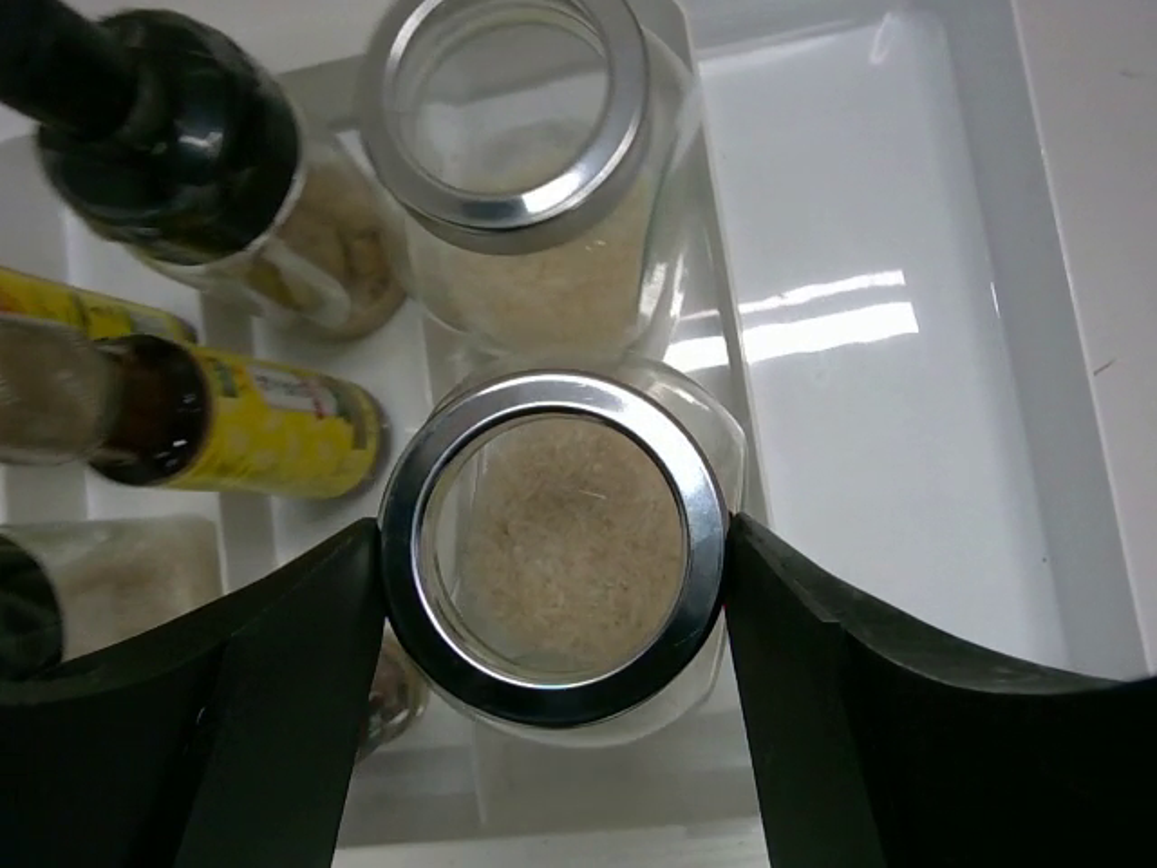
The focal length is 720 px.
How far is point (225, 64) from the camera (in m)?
0.17
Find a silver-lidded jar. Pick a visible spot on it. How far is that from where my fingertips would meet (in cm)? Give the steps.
Where the fingertips would meet: pixel (557, 531), depth ≈ 14.9 cm
Silver-lidded jar: pixel (564, 496), depth ≈ 15.1 cm
Ahead = object depth - fingertip depth = 15.1 - 14.9 = 0.2 cm
Right of the fingertips ≈ 0.2 cm
Down from the fingertips ≈ -0.7 cm
Total distance = √(ahead² + right² + down²) = √(0.2² + 0.2² + (-0.7)²) = 0.8 cm
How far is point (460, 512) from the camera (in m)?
0.15
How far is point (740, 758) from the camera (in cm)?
24.3
